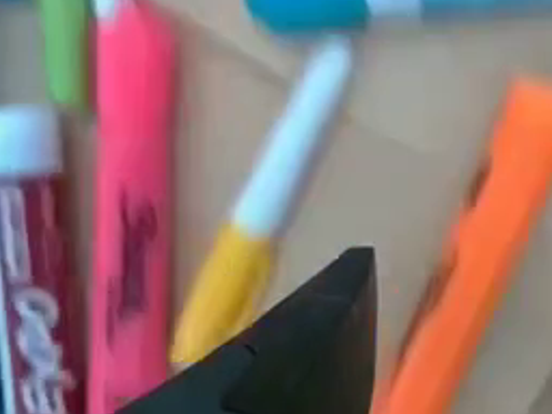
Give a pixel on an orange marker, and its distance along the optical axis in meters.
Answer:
(468, 287), 0.159 meters

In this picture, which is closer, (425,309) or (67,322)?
(425,309)

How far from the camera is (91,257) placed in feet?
0.64

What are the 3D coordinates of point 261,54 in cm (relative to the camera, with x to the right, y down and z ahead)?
(-0.3, -3.8, 17.9)

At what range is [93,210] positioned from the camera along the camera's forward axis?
0.634 ft

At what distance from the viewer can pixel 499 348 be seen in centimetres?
17.3

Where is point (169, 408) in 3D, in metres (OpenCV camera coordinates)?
(-0.009, 0.017, 0.066)

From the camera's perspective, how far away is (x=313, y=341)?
0.08 metres

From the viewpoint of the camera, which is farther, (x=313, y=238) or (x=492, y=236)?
(x=313, y=238)

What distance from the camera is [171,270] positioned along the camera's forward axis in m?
0.19

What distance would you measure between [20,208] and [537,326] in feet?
0.42

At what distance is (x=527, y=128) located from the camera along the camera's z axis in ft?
0.50

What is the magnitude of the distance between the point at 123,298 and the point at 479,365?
0.09m

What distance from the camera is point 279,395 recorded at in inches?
2.59

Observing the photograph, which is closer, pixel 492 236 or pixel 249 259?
pixel 492 236

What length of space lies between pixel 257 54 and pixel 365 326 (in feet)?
0.34

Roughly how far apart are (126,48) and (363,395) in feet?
0.36

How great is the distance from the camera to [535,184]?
15.3cm
